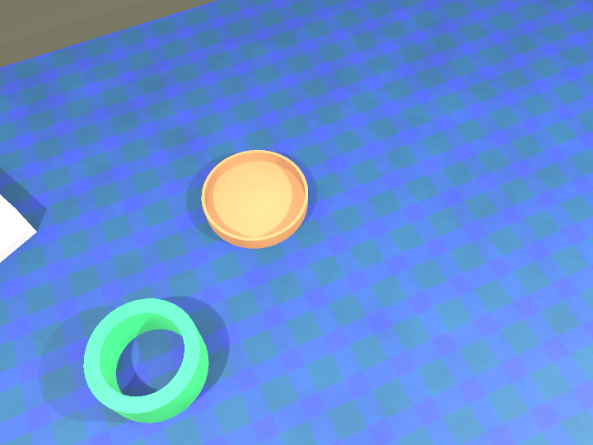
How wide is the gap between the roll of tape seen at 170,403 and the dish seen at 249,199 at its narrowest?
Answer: Approximately 10 cm.
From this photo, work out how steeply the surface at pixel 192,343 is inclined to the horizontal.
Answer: Approximately 0 degrees.
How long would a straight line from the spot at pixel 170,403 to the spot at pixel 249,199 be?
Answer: Approximately 24 cm.
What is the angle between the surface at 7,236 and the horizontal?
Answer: Approximately 90 degrees.
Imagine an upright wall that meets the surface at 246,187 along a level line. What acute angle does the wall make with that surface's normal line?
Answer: Approximately 0 degrees.
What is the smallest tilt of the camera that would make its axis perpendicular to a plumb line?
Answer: Approximately 61 degrees.
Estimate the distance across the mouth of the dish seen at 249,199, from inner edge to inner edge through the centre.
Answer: Approximately 11 cm.
